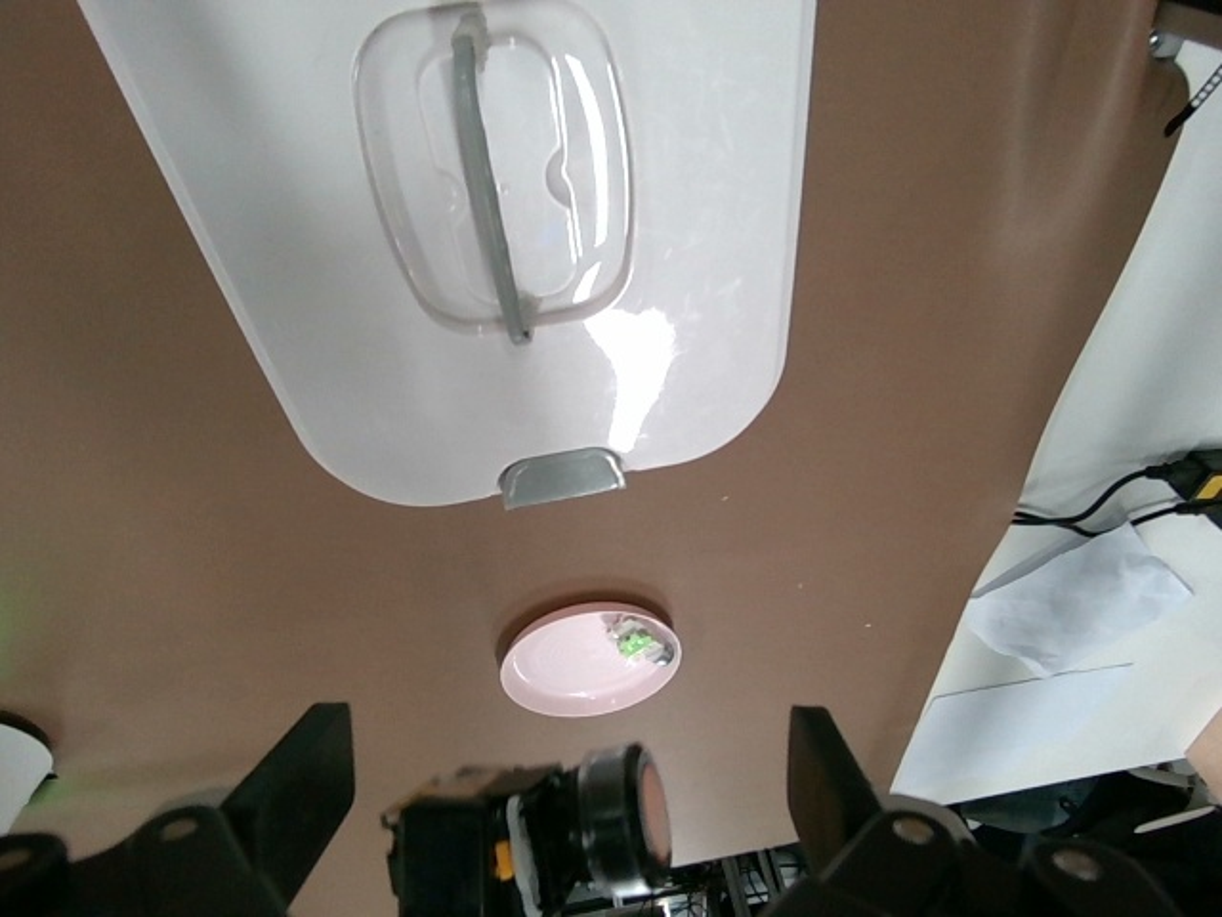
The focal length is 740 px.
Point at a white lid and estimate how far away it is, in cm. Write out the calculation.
Position in the image: (667, 230)
Opposite edges: (203, 253), (795, 253)
Span in pixels = 795 - 203 = 592 px
Real span ≈ 23.7 cm
Distance from the camera = focal length · real span / span in pixels = 740 · 23.7 / 592 = 29.6 cm
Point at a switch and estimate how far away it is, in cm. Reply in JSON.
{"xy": [573, 831], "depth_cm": 24.8}
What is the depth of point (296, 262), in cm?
28.6
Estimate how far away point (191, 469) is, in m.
0.524
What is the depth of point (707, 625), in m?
0.761
